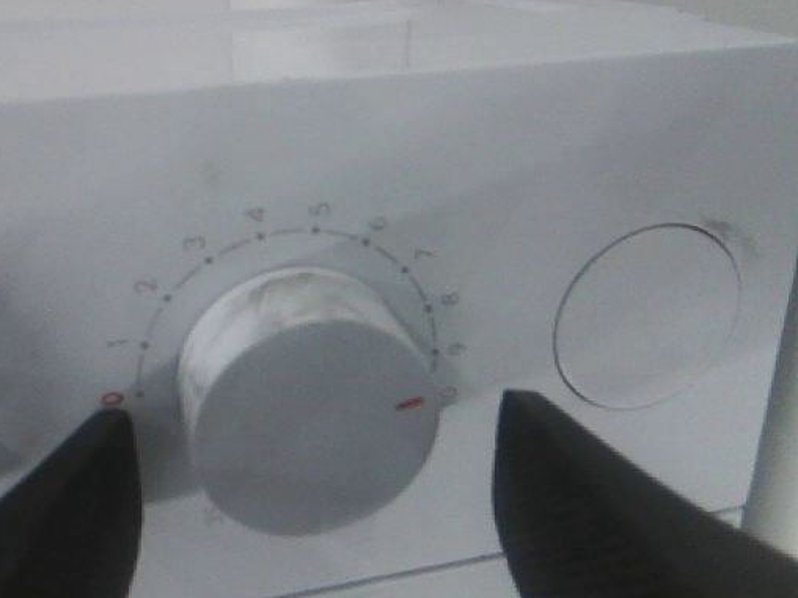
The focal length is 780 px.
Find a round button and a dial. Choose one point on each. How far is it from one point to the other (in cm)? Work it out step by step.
Round button: pixel (649, 316), depth ≈ 13.4 cm
Dial: pixel (303, 408), depth ≈ 11.0 cm
Difference in the image plane ≈ 6.0 cm
Depth difference = 13.4 - 11.0 = 2.4 cm
Total distance = √(difference in the image plane² + depth difference²) = √(6.0² + 2.4²) = 6.5 cm
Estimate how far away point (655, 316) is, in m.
0.135
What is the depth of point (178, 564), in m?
0.135
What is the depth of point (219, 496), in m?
0.114
